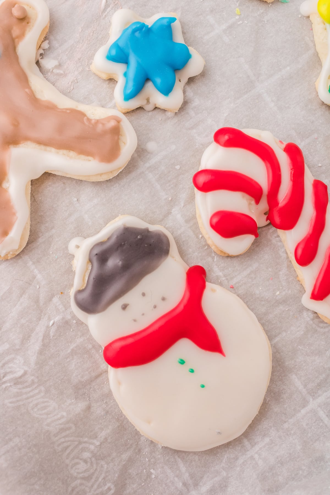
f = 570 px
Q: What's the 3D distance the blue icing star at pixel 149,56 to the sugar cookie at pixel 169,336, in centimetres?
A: Approximately 10.5 cm.
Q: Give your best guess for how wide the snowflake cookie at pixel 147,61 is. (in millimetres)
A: About 42 mm across.
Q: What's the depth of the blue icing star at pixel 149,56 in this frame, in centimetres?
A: Looks like 21.6 cm.
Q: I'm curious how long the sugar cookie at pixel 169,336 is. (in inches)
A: Approximately 3.5 in.
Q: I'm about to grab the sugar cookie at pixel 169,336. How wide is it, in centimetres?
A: roughly 5.4 cm
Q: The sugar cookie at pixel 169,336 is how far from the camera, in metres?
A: Approximately 0.207 m.
